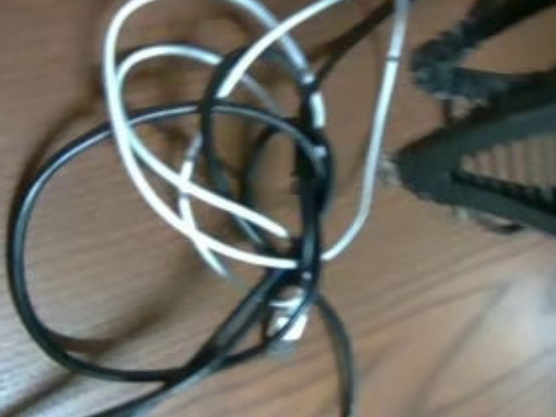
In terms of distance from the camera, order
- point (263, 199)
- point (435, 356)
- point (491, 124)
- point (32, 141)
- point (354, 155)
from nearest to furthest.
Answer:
point (491, 124)
point (32, 141)
point (263, 199)
point (354, 155)
point (435, 356)

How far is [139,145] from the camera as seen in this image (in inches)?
9.34

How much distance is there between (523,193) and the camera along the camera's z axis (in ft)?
0.61

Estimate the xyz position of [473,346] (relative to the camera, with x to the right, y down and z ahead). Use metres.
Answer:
(0.117, 0.083, 0.372)

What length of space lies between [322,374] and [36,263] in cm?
14.2

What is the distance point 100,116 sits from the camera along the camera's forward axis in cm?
23.9

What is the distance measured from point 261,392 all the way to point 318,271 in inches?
2.41

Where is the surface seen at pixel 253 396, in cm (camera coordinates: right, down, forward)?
(-1.0, 8.3, 28.4)

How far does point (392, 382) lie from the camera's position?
0.33m

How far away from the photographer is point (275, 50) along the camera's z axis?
0.27 m

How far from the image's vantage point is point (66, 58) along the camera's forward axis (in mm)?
231

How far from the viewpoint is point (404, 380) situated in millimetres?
338

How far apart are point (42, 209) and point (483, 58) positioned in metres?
0.25

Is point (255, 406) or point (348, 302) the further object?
point (348, 302)

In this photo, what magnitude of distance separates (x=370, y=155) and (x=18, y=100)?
0.16 m

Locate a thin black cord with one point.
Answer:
(344, 380)

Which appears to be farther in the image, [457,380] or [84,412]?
[457,380]

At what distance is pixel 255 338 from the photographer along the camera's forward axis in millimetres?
281
